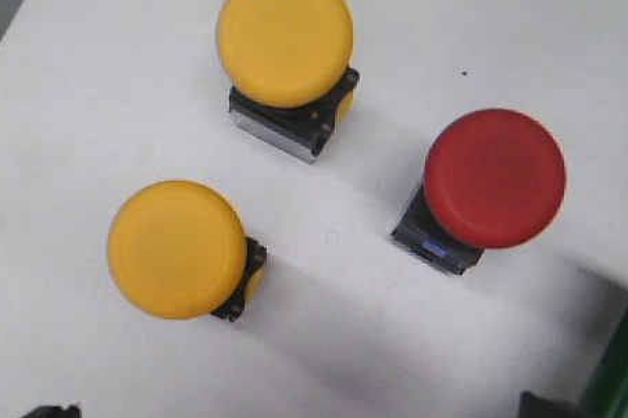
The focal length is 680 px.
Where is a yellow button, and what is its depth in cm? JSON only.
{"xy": [284, 38], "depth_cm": 18.9}
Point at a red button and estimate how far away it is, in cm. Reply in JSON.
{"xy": [493, 170], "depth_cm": 18.7}
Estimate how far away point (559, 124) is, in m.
0.262
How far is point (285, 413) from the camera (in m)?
0.258
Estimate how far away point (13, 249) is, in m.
0.262
